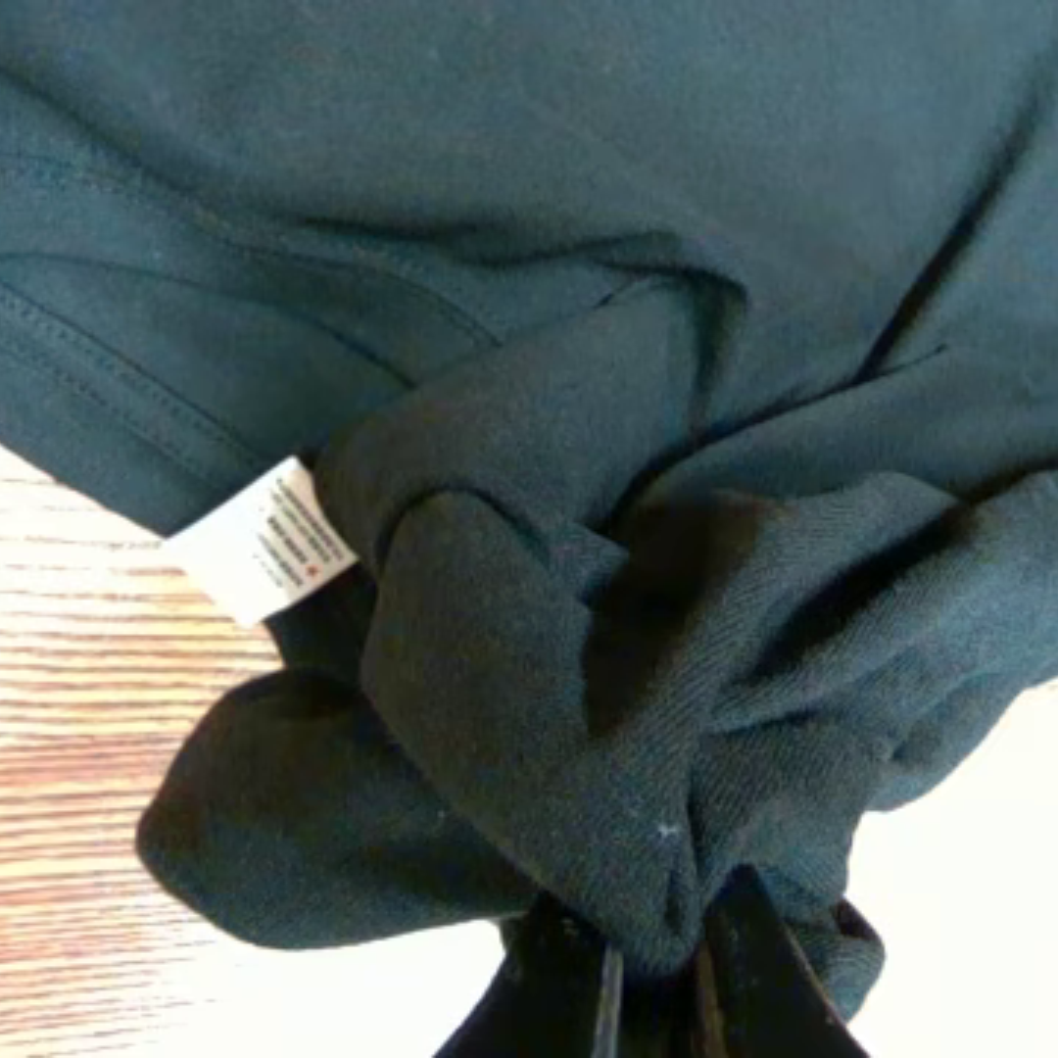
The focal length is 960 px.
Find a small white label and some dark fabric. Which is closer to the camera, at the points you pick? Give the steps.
Small white label: pixel (263, 548), depth ~ 19.6 cm
Dark fabric: pixel (856, 354), depth ~ 22.5 cm
Depths: 19.6 < 22.5
Answer: small white label
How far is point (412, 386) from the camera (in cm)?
19.7
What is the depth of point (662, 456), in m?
0.211
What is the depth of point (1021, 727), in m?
0.272
